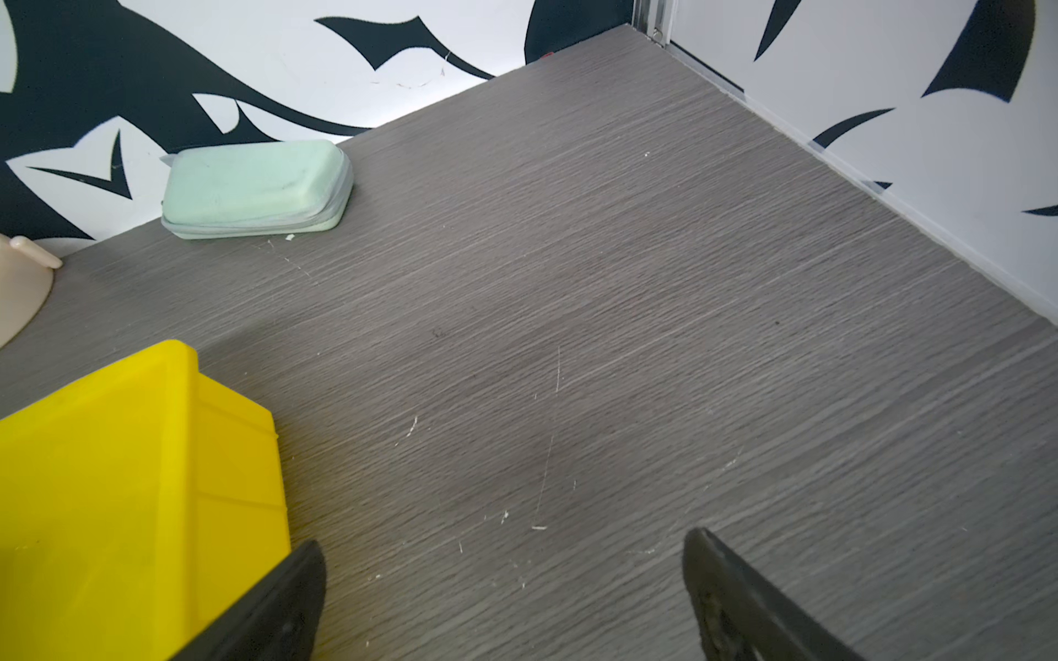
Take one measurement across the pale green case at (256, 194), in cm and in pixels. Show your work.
Real size ≈ 7.6 cm
Endpoints: (254, 143), (259, 235)
Size in the image = √((259 - 254)² + (235 - 143)²) = 92 px
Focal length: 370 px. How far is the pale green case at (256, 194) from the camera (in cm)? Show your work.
Distance = focal length · real size / size in the image = 370 · 7.6 / 92 = 30.6 cm
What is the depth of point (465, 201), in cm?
30.5
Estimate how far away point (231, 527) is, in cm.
15.0
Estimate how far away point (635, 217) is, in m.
0.267
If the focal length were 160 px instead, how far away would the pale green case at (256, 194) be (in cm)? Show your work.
Distance = focal length · real size / size in the image = 160 · 7.6 / 92 = 13.2 cm
